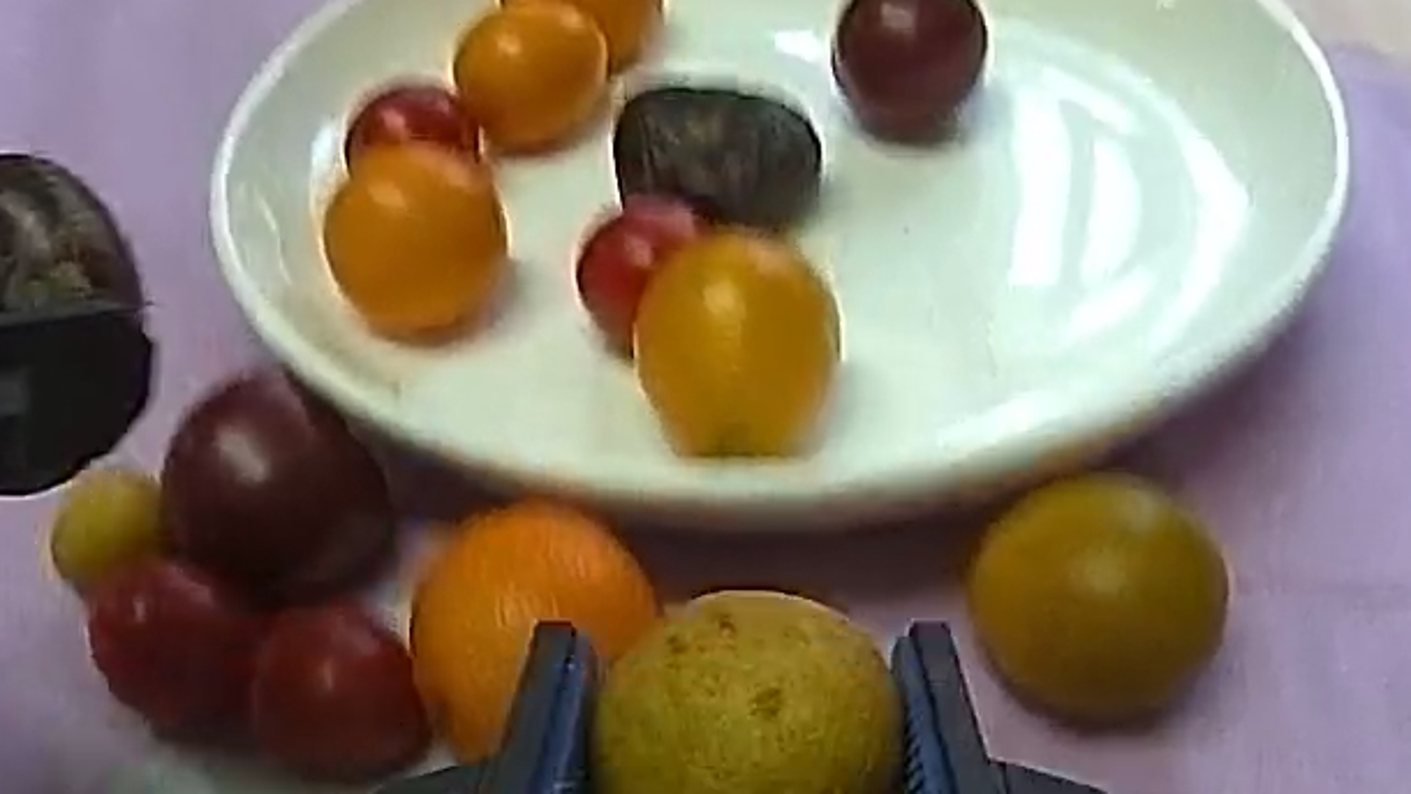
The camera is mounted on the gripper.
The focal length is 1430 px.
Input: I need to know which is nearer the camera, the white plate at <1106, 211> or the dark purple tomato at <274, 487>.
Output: dark purple tomato
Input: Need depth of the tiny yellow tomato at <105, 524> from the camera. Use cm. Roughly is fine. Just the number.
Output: 24
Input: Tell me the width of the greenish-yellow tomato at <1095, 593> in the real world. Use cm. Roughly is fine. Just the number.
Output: 4
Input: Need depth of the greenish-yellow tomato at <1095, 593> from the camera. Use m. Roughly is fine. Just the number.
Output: 0.21
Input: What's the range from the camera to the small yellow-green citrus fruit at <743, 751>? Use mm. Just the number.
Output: 102
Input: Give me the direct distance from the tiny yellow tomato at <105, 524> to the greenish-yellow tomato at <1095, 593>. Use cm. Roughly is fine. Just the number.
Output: 17
